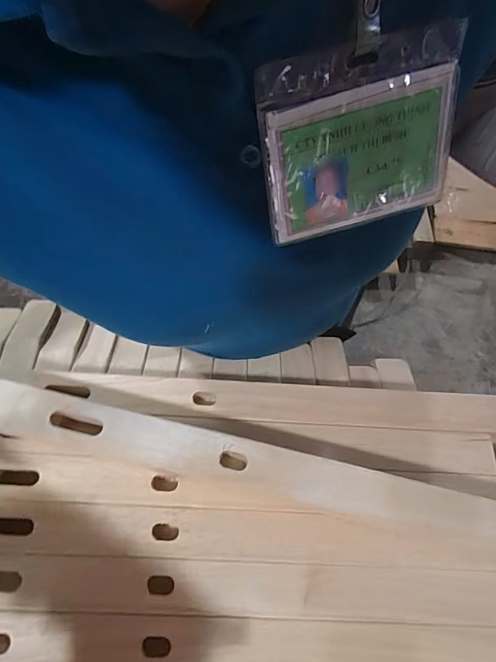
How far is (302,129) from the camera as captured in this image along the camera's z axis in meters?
0.186

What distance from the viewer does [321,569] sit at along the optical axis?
292mm

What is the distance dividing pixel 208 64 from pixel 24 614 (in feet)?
1.136

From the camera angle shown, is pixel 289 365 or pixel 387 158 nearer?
pixel 387 158

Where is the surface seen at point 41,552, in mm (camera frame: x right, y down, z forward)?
(-149, 160, 288)

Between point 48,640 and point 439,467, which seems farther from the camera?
point 439,467

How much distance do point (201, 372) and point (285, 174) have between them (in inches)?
9.39

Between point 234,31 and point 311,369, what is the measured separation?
0.992 ft

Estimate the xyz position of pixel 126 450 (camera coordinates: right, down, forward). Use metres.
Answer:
(-0.085, 0.084, 0.279)

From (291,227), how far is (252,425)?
18.1 centimetres

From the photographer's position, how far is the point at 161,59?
0.160 meters

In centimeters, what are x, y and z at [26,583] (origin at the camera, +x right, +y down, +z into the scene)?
(-15.5, 17.6, 27.9)

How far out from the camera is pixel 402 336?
151.4 cm

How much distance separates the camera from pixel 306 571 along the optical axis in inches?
11.49

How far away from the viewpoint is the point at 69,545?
0.291 metres

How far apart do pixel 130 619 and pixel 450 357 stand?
4.690ft

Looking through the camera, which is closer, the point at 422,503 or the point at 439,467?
the point at 422,503

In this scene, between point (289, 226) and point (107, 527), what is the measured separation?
0.826ft

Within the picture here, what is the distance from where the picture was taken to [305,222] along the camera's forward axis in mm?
214

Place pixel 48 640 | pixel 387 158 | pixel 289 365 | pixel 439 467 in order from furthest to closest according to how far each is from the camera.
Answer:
pixel 289 365 > pixel 439 467 > pixel 48 640 > pixel 387 158

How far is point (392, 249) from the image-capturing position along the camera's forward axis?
0.853 ft

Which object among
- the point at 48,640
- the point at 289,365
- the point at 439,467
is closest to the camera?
the point at 48,640

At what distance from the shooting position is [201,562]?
291 millimetres
